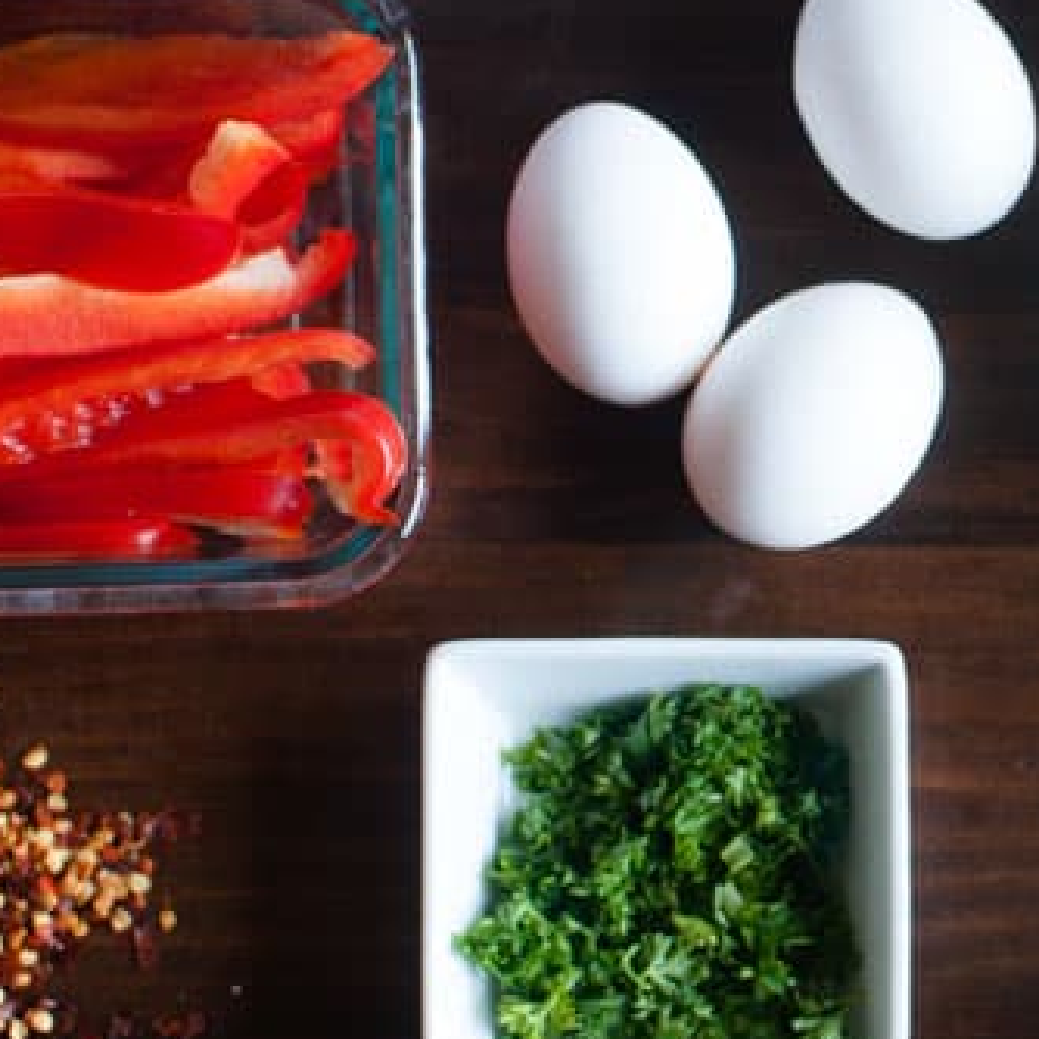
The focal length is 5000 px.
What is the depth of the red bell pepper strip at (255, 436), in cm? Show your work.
Edge pixels: (107, 452), (408, 448)
Actual span ≈ 5.7 cm
Span in pixels = sqrt((408 - 107)^2 + (452 - 448)^2) = 301 px
Distance from the camera = focal length * actual span / span in pixels = 5000 * 5.7 / 301 = 94.7 cm
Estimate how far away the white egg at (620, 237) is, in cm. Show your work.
Edge pixels: (620, 103), (620, 409)
Actual span ≈ 5.7 cm
Span in pixels = 409 - 103 = 306 px
Distance from the camera = focal length * actual span / span in pixels = 5000 * 5.7 / 306 = 93.1 cm
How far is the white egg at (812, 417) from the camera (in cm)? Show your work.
Edge pixels: (814, 286), (812, 548)
Actual span ≈ 5.0 cm
Span in pixels = sqrt((814 - 812)^2 + (548 - 286)^2) = 262 px
Distance from the camera = focal length * actual span / span in pixels = 5000 * 5.0 / 262 = 95.4 cm
